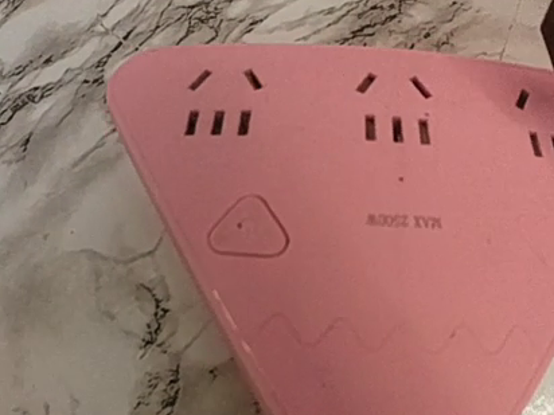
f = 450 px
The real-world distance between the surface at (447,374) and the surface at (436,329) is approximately 0.009 meters.
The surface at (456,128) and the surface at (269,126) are 0.043 meters apart.
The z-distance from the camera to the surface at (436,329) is 0.079 meters.
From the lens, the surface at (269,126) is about 0.103 meters away.
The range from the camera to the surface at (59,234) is 0.137 meters.
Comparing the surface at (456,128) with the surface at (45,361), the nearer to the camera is the surface at (456,128).
